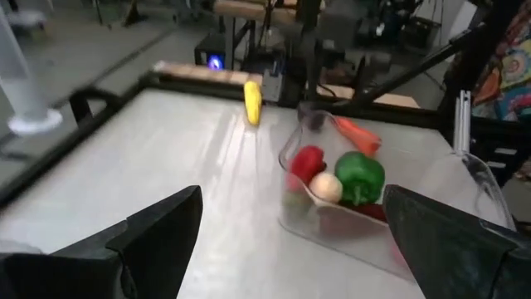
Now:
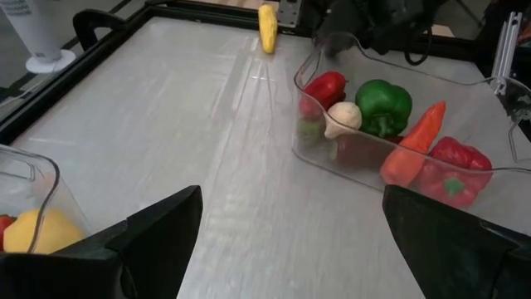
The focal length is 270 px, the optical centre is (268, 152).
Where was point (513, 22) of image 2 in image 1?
[465, 98]
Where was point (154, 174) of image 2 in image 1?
hidden
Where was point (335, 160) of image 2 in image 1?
[319, 232]
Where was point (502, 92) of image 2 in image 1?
[465, 158]
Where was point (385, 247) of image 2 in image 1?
out of view
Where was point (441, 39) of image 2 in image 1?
[408, 110]
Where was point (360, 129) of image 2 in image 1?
[340, 201]
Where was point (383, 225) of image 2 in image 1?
[370, 298]
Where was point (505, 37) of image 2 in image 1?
[460, 112]
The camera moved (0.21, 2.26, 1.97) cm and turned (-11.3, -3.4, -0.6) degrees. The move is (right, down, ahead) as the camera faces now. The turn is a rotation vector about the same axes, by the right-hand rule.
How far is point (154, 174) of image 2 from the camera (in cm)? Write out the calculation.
Match in image 1: hidden, so can't triangulate
Estimated depth ≈ 32.7 cm
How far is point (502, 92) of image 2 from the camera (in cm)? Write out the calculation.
Match in image 1: (465, 158)
Lens distortion: small
Corrected for the turn = (465, 158) rotated by (11.3, 3.4, 0.6) degrees = (494, 106)
Shift in y = 106 - 92 = 14 px
Pixels from centre = 106 - 152 = -46 px
Depth = (focal length * move down - pixels from centre * move ahead) / shift = (270 * 2.26 - (-46) * 1.97) / 14 = (610.2 - (-90.62)) / 14 = 700.82 / 14 = 50.1 cm
